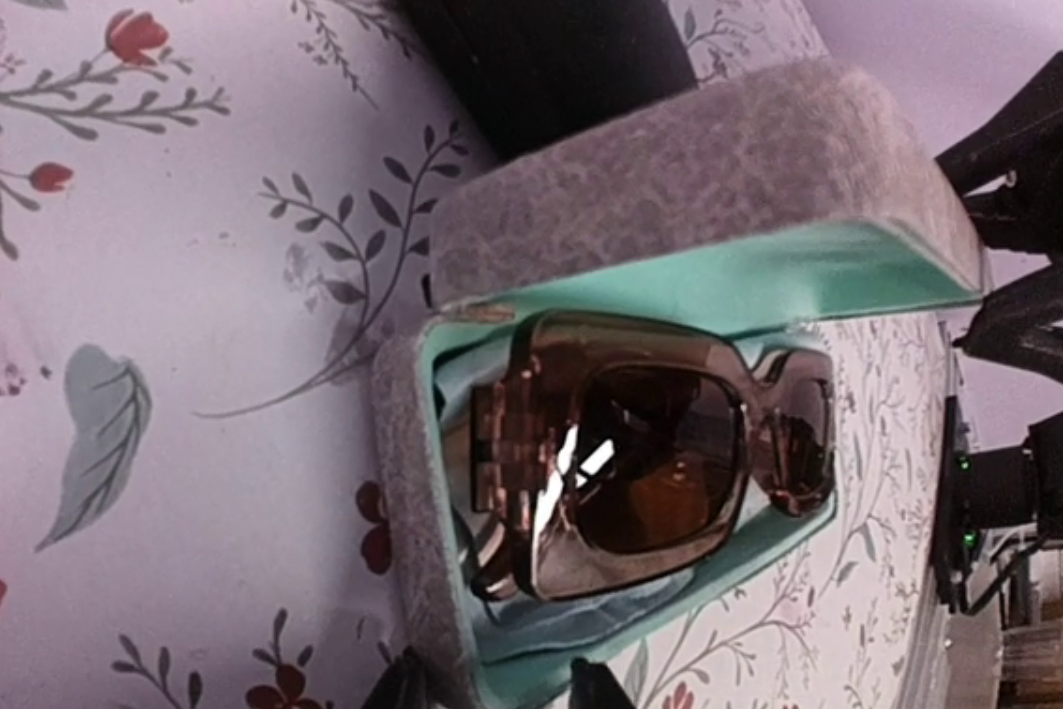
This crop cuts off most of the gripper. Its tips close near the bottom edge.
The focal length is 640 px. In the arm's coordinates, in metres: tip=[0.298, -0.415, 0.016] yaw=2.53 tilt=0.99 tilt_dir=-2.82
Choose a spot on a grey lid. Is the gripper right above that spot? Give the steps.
Grey lid: pixel (767, 150)
Going straight down, the gripper lands at: (498, 689)
Error right in the image ≈ -0.023 m (as if seen from straight overhead; perspective puts the point's pixel right of the landing spot)
Error up in the image ≈ 0.054 m
Image right, in the arm's axes = (cos(yaw), sin(yaw)) = (cos(2.53), sin(2.53)) = (-0.819, 0.574)
Image up, in the arm's axes = (-sin(yaw), cos(yaw)) = (-0.574, -0.819)
Move = error right × image right + error up × image up = -0.023 × (-0.819, 0.574) + 0.054 × (-0.574, -0.819) = (-0.012, -0.057) m
New position = tip + move = (0.298, -0.415) + (-0.012, -0.057) = (0.286, -0.472) m
Distance to move = √((-0.012)² + (-0.057)²) = 0.058 m
Lined up (within 0.02 m)? 0.058 ≥ 0.02, so no
